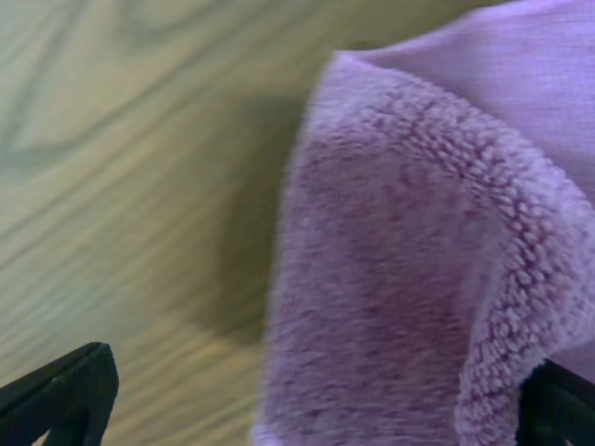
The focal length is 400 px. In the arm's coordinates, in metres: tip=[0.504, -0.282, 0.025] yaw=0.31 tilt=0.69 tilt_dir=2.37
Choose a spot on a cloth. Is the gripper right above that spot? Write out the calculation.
Cloth: at (392, 307)
Spot straight below the gripper: (328, 350)
Gap right in the image ~ 0.019 m
Gap up in the image ~ 0.012 m
Image right, in the arm's axes = (cos(yaw), sin(yaw)) = (cos(0.31), sin(0.31)) = (0.952, 0.305)
Image up, in the arm's axes = (-sin(yaw), cos(yaw)) = (-0.305, 0.952)
Move = gap right * image right + gap up * image up = 0.019 * (0.952, 0.305) + 0.012 * (-0.305, 0.952) = (0.014, 0.017) m
Goal = tip + move = (0.504, -0.282) + (0.014, 0.017) = (0.518, -0.265) m
Distance to move = sqrt(0.014**2 + 0.017**2) = 0.022 m
Lined up (within 0.02 m)? 0.022 >= 0.02, so no
